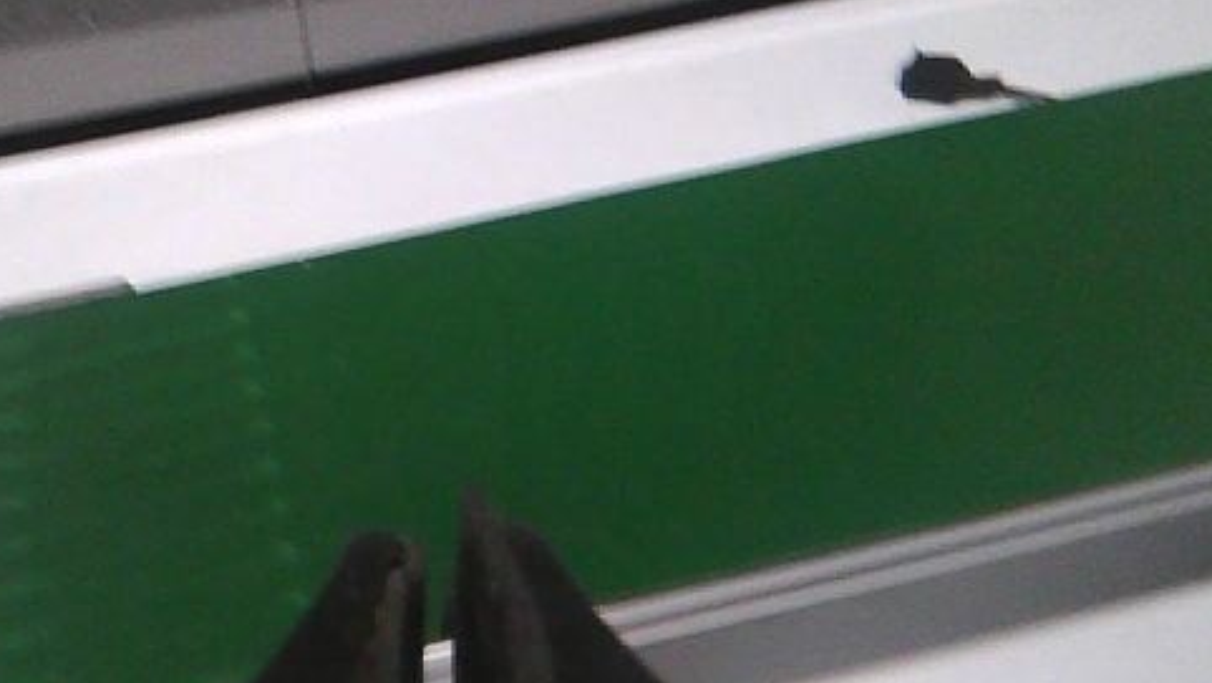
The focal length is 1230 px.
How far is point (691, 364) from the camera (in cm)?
38.0
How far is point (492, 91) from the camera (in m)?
0.59
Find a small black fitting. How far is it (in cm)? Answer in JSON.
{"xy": [936, 81], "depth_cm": 55.6}
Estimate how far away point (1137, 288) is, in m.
0.39
